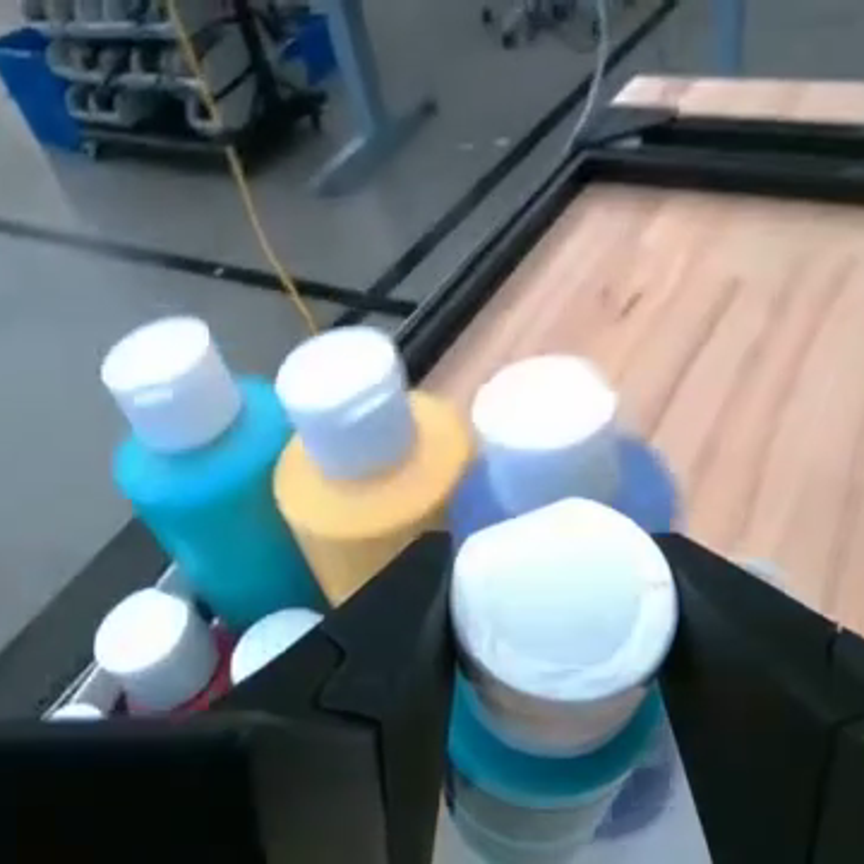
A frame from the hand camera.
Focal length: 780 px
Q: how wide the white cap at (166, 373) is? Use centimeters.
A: About 2.6 cm, judging by the image.
